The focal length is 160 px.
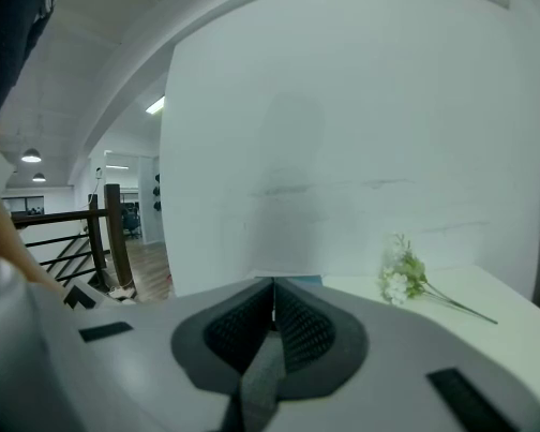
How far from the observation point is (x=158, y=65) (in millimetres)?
774

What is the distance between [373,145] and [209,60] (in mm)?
816

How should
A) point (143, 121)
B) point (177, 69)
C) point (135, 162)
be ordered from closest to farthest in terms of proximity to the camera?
point (177, 69) → point (143, 121) → point (135, 162)

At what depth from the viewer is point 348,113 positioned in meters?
0.394

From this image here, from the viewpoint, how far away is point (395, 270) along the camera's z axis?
1.056 ft

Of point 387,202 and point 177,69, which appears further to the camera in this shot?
point 177,69

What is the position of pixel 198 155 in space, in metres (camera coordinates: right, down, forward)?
(-0.306, -0.248, 0.627)

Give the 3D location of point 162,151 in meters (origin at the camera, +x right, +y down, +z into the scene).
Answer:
(-0.573, -0.323, 0.725)

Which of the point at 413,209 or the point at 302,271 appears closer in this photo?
the point at 413,209

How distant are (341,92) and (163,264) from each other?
3.558 meters

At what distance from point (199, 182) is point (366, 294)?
0.703 metres

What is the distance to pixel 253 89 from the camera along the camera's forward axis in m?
0.491

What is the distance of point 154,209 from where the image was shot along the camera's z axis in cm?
372.6

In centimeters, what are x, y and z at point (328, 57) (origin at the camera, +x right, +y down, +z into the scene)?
(19.4, -53.2, 37.3)

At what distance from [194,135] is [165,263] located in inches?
120.73

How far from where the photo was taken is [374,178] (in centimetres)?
40.3

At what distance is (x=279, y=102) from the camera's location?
46.6 cm

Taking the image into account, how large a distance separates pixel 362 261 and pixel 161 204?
940 millimetres

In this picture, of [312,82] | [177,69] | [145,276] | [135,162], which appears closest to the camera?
[312,82]

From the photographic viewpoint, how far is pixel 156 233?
3.852 meters

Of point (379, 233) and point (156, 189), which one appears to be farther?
point (156, 189)

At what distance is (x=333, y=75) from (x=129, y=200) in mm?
5242

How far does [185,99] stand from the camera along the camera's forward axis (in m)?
0.622
